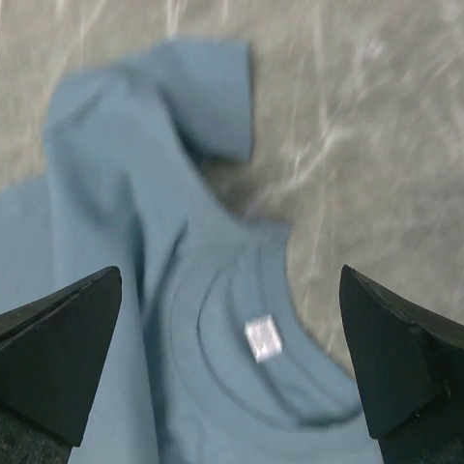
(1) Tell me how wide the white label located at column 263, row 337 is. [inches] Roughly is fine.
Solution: 1
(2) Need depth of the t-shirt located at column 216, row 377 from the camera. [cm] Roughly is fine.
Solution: 29
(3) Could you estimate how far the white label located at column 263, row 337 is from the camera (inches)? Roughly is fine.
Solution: 11
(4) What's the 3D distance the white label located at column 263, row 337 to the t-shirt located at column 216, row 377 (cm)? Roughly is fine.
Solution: 5
